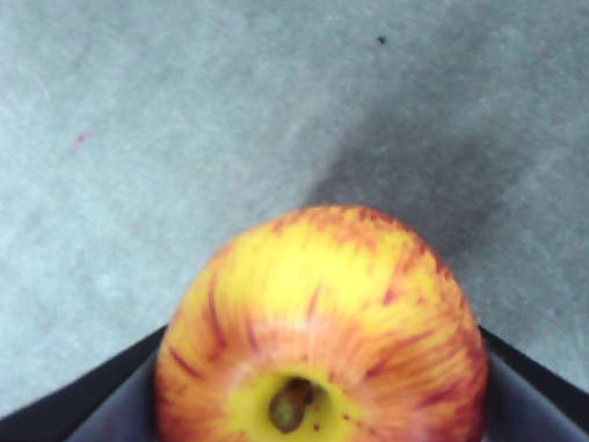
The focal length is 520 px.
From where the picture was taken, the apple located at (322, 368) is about 3.5 inches away.
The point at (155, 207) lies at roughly 6.6 inches from the camera.
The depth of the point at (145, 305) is 6.7 inches.
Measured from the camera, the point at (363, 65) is 5.8 inches away.
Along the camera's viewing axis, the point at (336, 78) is 5.9 inches out.
